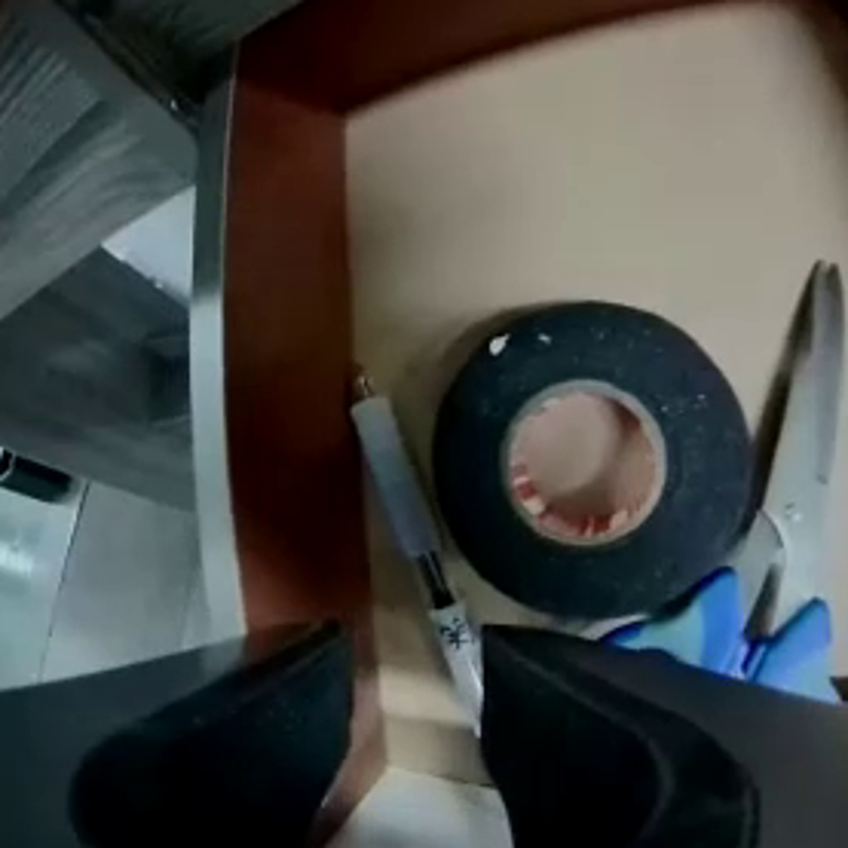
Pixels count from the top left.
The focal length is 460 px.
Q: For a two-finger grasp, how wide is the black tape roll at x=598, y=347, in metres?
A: 0.069 metres
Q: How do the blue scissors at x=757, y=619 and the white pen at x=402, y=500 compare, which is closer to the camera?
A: the blue scissors
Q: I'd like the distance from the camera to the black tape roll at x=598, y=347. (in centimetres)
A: 9.5 centimetres
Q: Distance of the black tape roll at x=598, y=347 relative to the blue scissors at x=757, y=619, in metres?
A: 0.071 metres
